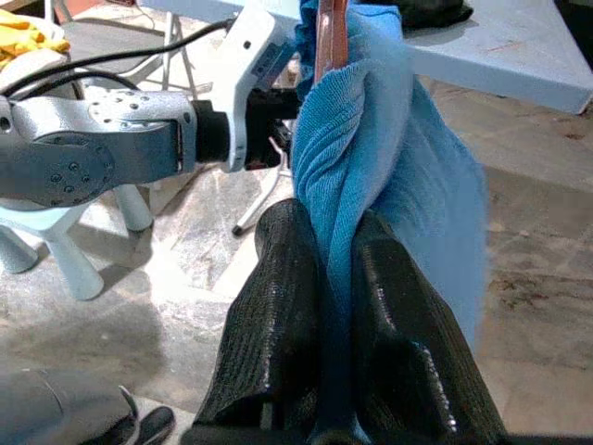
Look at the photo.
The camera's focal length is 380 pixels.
Tell me how far into the scene the point at x=535, y=305 sits, measured from the camera.
a. 200.4 centimeters
b. 657.0 centimeters
c. 362.8 centimeters
d. 110.7 centimeters
d
i need the depth for the point at x=168, y=26
a. 278.1 centimeters
b. 109.2 centimeters
c. 174.3 centimeters
b
Is the point at x=558, y=95 nearer to the camera than the point at x=233, y=264, or the other way round?
a. the point at x=558, y=95
b. the point at x=233, y=264
a
How far is the point at x=65, y=150 from me, looking through this camera?
a. 12.7 centimeters
b. 23.2 centimeters
b
How far is the point at x=436, y=19 beyond the point at x=185, y=157 as seen from the camera?
a. 18.0 centimeters
b. 34.9 centimeters
b
Estimate how far the point at x=535, y=305 lies from the point at x=558, y=95 in the physical scene.
a. 53.8 centimeters
b. 107.7 centimeters
c. 38.1 centimeters
d. 76.1 centimeters
d
